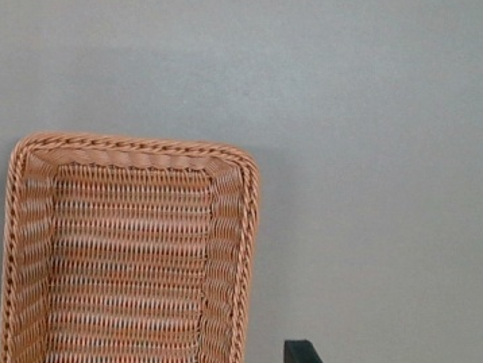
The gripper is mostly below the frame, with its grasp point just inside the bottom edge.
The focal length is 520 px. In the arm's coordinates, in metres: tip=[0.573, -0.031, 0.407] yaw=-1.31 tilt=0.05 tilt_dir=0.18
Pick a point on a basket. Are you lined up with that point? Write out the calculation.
Basket: at (130, 239)
Spot straight below the gripper: (150, 193)
Gap right in the image ≈ -0.023 m
Gap up in the image ≈ -0.050 m
Image right, in the arm's axes = (cos(yaw), sin(yaw)) = (cos(-1.31), sin(-1.31)) = (0.258, -0.966)
Image up, in the arm's axes = (-sin(yaw), cos(yaw)) = (0.966, 0.258)
Move = gap right × image right + gap up × image up = -0.023 × (0.258, -0.966) + (-0.050) × (0.966, 0.258) = (-0.054, 0.009) m
Goal = tip + move = (0.573, -0.031) + (-0.054, 0.009) = (0.519, -0.022) m
Length of the move = √((-0.054)² + 0.009²) = 0.055 m
Lined up (within 0.02 m)? 0.055 ≥ 0.02, so no
